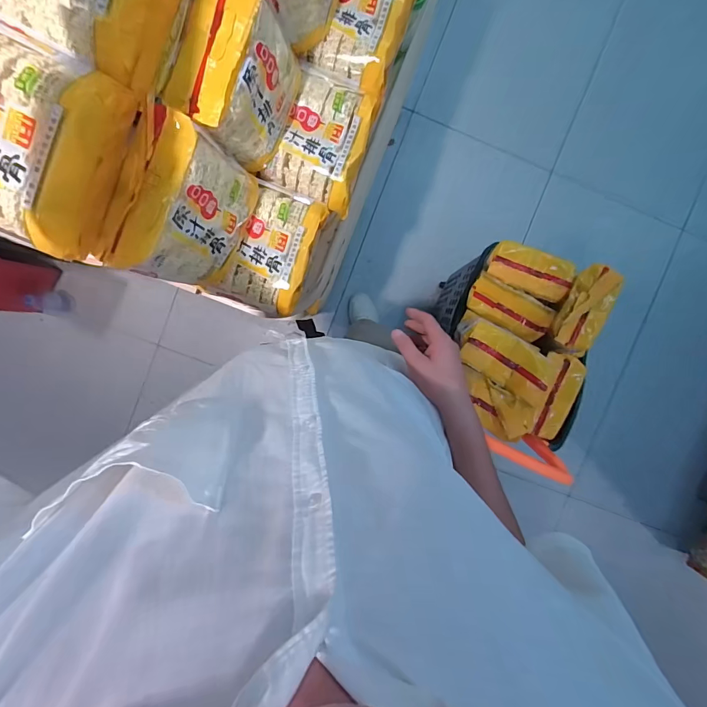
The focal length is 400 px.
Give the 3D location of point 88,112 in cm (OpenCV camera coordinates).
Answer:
(-26.4, -24.1, 39.6)

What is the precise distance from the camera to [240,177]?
585mm

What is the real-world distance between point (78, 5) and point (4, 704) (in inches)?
21.41

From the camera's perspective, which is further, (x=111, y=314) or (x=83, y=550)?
(x=111, y=314)

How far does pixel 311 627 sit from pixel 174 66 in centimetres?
60.5

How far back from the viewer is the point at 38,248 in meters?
0.435

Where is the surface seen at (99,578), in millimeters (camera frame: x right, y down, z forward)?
(-130, 116, 204)

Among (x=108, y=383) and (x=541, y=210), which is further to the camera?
(x=541, y=210)

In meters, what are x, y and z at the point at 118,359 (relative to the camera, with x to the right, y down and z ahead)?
(-0.931, 0.022, 1.577)

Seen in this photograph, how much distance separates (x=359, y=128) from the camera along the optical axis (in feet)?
2.069

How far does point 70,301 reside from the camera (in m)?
1.503

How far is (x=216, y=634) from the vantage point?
0.180m

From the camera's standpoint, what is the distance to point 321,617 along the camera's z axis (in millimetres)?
176

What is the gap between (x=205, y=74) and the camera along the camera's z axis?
0.484 m

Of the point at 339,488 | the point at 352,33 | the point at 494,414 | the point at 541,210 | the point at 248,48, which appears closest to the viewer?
the point at 339,488

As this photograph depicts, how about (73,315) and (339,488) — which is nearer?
(339,488)

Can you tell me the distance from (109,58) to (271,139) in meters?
0.238

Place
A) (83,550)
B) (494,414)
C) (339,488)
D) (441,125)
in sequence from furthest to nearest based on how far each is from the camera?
1. (441,125)
2. (494,414)
3. (339,488)
4. (83,550)

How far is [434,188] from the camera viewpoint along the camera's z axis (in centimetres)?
152.4

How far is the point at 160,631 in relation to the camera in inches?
7.10

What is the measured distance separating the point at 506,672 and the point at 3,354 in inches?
77.02

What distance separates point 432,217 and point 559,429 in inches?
37.93

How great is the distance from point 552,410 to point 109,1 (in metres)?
0.997
